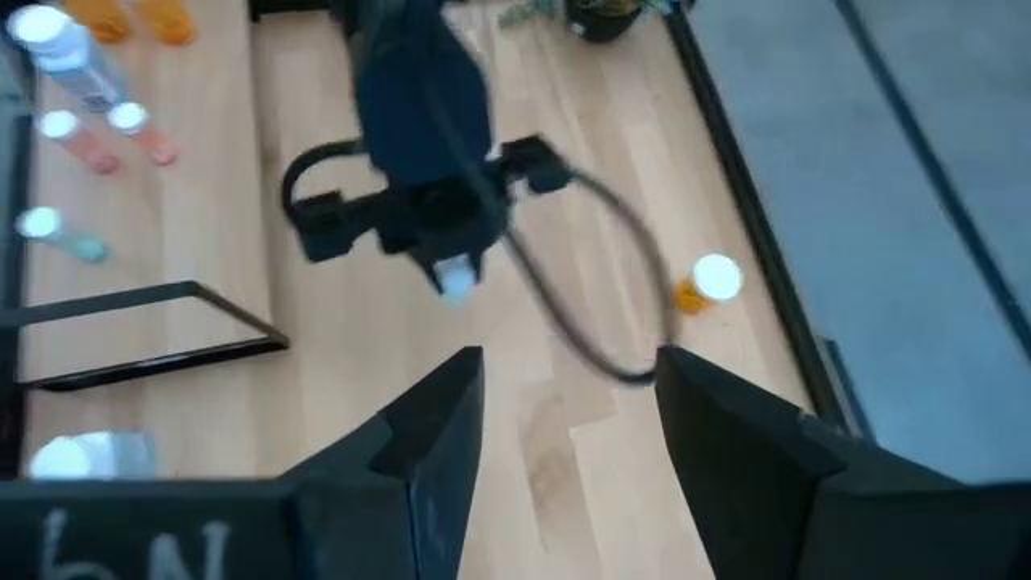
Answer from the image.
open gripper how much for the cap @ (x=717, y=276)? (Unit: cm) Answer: 4.7 centimeters or so.
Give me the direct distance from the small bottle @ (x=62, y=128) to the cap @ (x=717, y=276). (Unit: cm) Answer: About 58.4 centimeters apart.
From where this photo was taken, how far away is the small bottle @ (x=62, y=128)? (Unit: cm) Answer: Looks like 42.8 centimeters.
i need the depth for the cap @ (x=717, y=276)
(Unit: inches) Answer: 18.9 inches, roughly.
